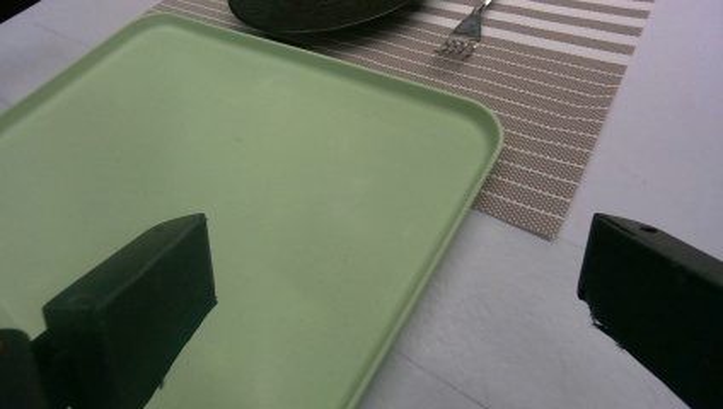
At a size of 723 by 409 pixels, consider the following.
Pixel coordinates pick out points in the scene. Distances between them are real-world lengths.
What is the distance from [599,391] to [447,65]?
22.2 cm

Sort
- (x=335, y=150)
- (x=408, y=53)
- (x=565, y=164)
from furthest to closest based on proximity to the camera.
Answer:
(x=408, y=53) > (x=335, y=150) > (x=565, y=164)

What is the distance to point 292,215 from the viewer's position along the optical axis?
22.4 centimetres

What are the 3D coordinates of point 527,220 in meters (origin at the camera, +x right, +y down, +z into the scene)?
(0.090, 0.009, 0.199)

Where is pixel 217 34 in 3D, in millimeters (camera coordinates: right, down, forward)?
(-131, -155, 337)

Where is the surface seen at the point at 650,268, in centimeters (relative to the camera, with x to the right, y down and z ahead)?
(5.7, 1.3, 7.3)

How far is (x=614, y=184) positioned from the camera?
0.204m

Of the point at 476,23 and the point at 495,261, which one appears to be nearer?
the point at 495,261

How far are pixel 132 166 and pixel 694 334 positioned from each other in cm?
30.9

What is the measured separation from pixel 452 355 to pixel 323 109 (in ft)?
0.598

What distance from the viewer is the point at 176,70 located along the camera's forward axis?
0.326 meters

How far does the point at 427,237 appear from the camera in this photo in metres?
0.201

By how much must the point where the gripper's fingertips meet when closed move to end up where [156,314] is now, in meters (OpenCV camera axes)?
(-0.046, 0.014, -0.045)

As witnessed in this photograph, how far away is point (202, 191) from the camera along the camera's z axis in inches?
9.66

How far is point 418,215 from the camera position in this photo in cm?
21.0

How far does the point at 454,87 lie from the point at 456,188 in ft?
0.289

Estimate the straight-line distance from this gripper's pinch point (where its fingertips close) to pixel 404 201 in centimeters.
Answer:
10.5

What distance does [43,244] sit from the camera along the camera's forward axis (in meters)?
0.243

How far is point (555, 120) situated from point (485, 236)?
9.6 centimetres

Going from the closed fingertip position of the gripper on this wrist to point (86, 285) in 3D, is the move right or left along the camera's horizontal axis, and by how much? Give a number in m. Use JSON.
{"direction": "left", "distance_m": 0.053}

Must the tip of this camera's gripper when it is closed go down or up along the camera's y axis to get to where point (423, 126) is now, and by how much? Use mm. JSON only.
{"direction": "up", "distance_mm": 57}

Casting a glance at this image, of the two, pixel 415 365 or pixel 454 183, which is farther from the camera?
pixel 454 183

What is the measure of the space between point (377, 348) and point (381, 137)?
0.133m

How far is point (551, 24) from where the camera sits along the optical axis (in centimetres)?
28.4

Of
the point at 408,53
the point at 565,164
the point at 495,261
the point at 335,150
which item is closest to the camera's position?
the point at 495,261

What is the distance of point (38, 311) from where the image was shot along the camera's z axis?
216 millimetres
